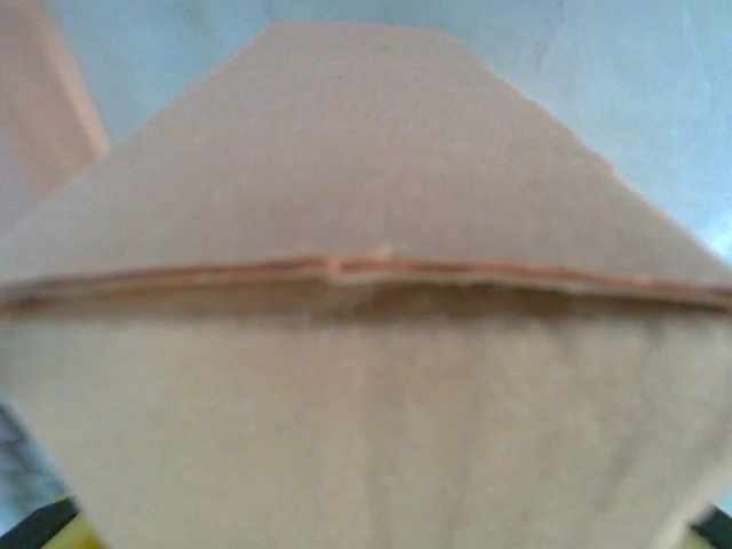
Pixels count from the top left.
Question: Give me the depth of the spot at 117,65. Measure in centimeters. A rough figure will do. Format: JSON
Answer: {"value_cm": 19}

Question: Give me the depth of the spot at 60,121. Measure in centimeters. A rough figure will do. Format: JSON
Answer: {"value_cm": 19}

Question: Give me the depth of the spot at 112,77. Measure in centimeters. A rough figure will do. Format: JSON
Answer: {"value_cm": 19}

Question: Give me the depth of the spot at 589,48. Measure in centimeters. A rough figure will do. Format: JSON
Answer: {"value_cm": 12}

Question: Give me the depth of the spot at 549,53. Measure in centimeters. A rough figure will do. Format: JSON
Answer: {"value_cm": 13}

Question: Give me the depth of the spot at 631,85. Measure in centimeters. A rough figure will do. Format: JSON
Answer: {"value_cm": 12}

